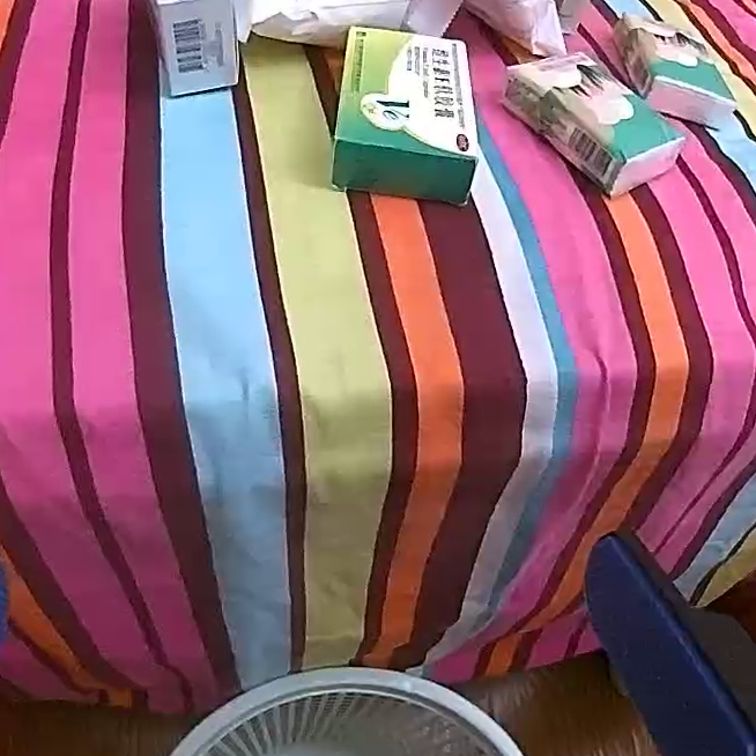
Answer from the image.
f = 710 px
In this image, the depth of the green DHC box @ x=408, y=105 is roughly 25.7 centimetres.
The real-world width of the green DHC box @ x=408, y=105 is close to 5.2 centimetres.
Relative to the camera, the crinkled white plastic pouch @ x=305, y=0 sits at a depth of 27.7 centimetres.
